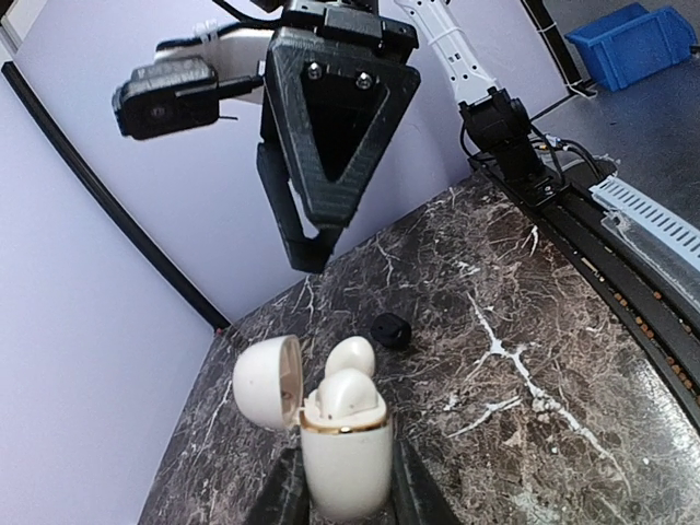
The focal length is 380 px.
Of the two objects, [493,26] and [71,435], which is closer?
[71,435]

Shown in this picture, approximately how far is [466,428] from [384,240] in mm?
442

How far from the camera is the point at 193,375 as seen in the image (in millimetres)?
793

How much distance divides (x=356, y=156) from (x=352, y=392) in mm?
89

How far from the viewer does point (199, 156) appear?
75.2cm

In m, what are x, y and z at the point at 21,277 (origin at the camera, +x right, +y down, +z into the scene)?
(-0.594, 0.024, 0.521)

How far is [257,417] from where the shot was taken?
0.081 meters

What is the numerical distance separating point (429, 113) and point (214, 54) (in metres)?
0.608

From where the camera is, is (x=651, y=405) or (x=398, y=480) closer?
(x=398, y=480)

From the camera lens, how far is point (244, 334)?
76.6cm

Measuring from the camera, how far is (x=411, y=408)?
1.136 feet

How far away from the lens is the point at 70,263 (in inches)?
25.14

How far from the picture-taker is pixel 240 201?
2.627 ft

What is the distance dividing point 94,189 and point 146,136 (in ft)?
2.607

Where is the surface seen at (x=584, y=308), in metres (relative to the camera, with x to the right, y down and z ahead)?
(0.225, 0.041, 0.296)

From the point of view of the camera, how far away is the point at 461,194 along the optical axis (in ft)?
2.067

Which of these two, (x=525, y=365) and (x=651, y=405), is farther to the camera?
(x=525, y=365)

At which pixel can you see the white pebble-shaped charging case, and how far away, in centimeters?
[346,459], 7.2 centimeters
